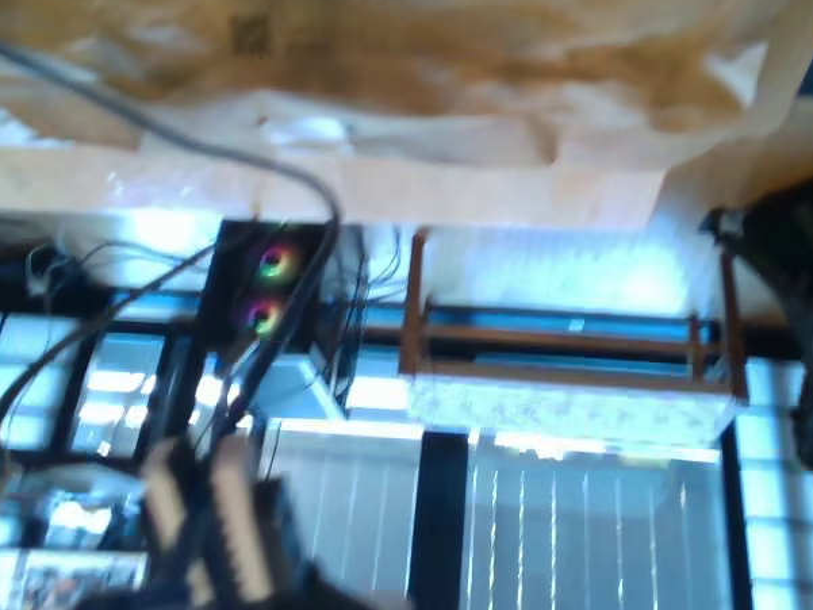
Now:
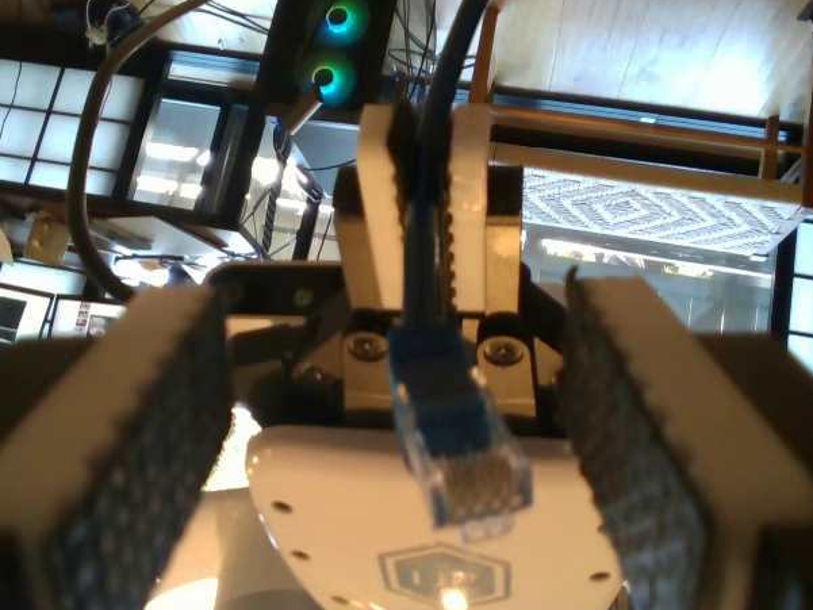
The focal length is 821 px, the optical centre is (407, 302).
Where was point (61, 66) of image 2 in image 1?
[4, 313]
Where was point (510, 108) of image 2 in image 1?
[442, 328]
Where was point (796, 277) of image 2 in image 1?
[742, 462]
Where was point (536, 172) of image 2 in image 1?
[475, 385]
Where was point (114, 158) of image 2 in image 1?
[55, 401]
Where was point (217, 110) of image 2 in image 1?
[160, 342]
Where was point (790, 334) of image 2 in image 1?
[746, 526]
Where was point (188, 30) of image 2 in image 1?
[130, 275]
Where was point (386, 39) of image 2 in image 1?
[320, 277]
